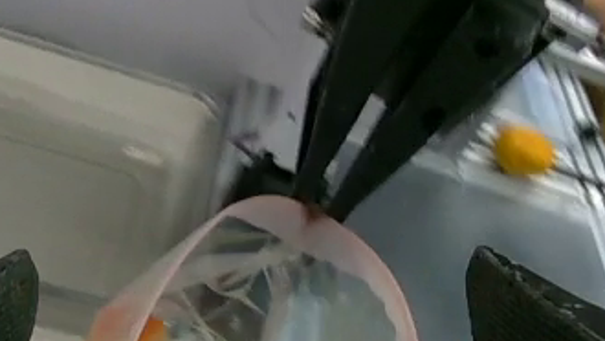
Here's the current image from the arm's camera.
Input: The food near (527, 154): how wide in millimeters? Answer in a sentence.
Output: I'd say 79 millimeters.
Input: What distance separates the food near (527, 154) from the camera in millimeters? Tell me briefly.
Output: Roughly 963 millimeters from the viewpoint.
